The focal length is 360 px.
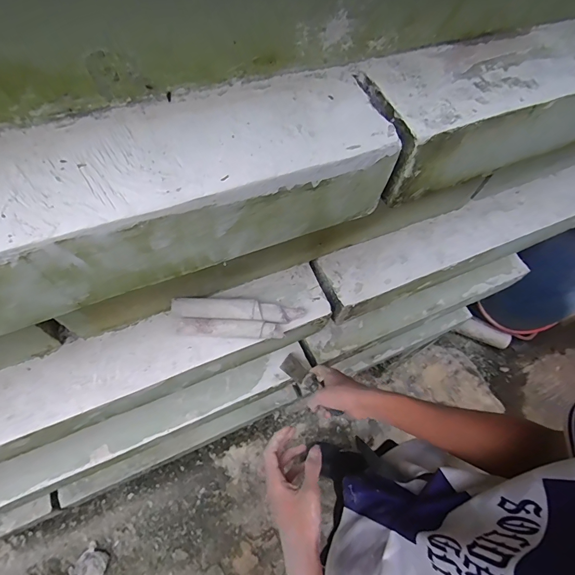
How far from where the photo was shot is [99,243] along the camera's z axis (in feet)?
0.70

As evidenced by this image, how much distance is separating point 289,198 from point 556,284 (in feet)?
4.32

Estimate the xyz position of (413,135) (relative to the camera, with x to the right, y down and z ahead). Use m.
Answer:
(0.090, -0.108, 0.255)

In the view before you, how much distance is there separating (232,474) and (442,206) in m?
1.19

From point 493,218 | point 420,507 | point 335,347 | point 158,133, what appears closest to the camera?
point 158,133

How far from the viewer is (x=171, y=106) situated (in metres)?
0.25

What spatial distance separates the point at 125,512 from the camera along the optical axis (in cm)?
125.0

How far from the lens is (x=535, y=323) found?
1403 mm

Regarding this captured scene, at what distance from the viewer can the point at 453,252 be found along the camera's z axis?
542mm

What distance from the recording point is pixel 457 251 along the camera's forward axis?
54.3 cm

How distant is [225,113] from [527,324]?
158.0 cm

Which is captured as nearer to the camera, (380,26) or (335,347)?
(380,26)

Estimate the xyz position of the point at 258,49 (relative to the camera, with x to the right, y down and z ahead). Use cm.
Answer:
(-1.9, -15.8, 24.5)

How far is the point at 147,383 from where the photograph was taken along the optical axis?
434 mm

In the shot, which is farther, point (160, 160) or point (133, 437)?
point (133, 437)

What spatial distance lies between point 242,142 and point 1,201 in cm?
13.9

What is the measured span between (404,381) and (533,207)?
106.1cm

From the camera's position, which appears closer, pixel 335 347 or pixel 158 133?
pixel 158 133

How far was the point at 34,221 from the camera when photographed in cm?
19.9

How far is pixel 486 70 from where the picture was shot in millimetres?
290

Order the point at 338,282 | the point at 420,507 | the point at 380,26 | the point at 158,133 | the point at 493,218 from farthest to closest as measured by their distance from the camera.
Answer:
the point at 493,218 > the point at 338,282 > the point at 420,507 > the point at 380,26 > the point at 158,133

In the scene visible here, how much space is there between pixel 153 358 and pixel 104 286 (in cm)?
22.2

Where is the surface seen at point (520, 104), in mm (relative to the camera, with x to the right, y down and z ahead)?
(181, -141, 274)
